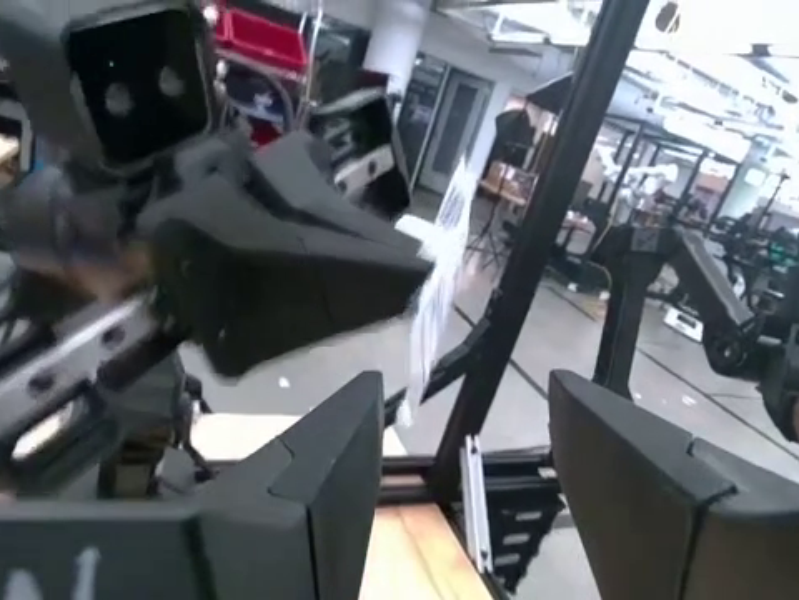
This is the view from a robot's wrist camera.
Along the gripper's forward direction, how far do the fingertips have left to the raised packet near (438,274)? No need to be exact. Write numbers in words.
four centimetres

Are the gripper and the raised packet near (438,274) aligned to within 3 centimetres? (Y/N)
Y

